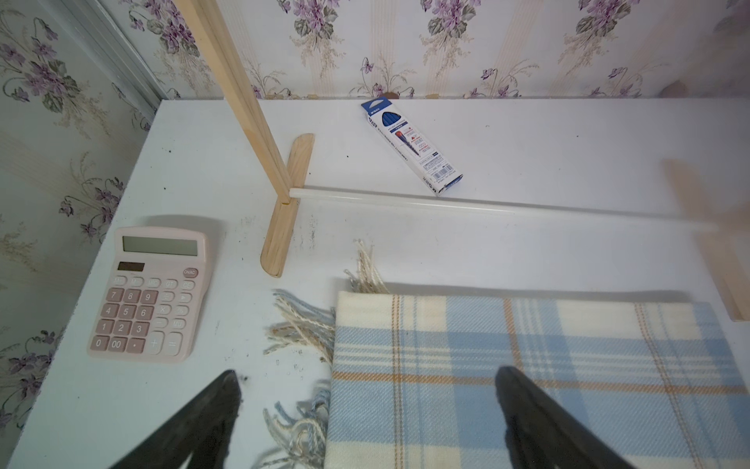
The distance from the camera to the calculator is 33 cm.
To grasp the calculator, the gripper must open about 12 cm.
